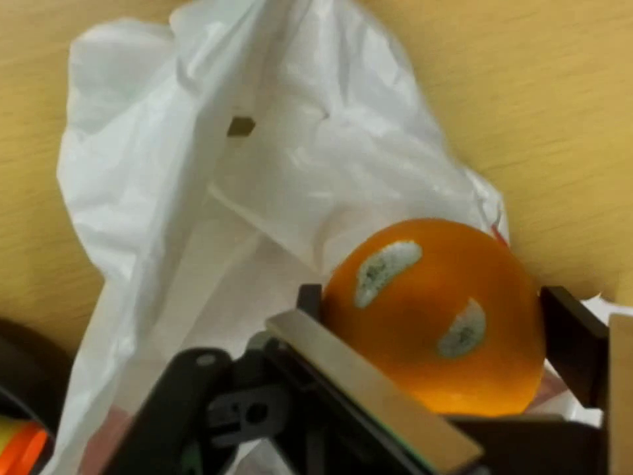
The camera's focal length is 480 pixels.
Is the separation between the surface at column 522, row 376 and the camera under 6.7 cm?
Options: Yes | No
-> No
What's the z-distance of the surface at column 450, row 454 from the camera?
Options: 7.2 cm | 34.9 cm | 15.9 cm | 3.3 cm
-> 7.2 cm
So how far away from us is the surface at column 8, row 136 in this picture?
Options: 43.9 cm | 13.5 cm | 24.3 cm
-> 24.3 cm
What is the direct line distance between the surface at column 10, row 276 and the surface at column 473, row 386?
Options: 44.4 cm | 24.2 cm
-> 24.2 cm
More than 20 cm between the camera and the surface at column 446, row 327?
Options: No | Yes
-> No
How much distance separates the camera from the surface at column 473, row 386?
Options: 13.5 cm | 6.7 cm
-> 13.5 cm
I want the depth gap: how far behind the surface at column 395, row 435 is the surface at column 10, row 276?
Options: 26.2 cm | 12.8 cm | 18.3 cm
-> 18.3 cm
